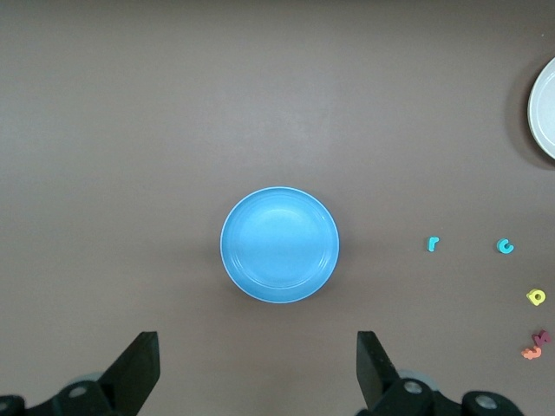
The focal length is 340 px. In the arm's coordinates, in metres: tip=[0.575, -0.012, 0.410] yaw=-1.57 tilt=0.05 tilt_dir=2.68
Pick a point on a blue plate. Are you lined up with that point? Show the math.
Blue plate: pixel (280, 237)
Spot straight below the gripper: (279, 216)
Gap right in the image: about 0.001 m
Gap up in the image: about -0.036 m
Image right, in the arm's axes = (cos(yaw), sin(yaw)) = (cos(-1.57), sin(-1.57)) = (0.001, -1.000)
Image up, in the arm's axes = (-sin(yaw), cos(yaw)) = (1.000, 0.001)
Move = gap right * image right + gap up * image up = 0.001 * (0.001, -1.000) + (-0.036) * (1.000, 0.001) = (-0.036, -0.001) m
New position = tip + move = (0.575, -0.012) + (-0.036, -0.001) = (0.539, -0.013) m
Length of the move = sqrt((-0.036)^2 + (-0.001)^2) = 0.036 m
Lined up (within 0.02 m)? 0.036 >= 0.02, so no
